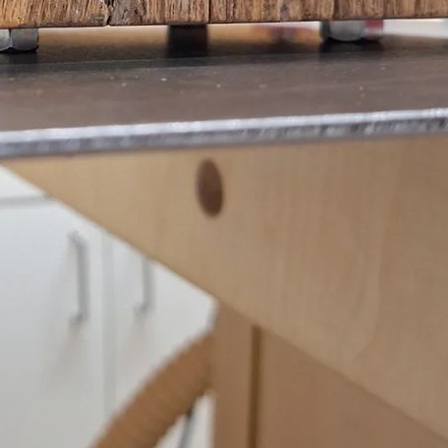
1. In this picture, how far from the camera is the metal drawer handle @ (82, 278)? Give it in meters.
2.530 m.
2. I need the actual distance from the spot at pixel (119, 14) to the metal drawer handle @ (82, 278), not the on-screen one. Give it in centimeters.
134.1 cm.
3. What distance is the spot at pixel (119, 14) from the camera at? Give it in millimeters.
1269 mm.
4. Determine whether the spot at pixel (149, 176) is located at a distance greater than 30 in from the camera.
Yep.
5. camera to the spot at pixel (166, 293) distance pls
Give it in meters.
2.581 m.
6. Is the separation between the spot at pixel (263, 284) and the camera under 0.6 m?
Nope.
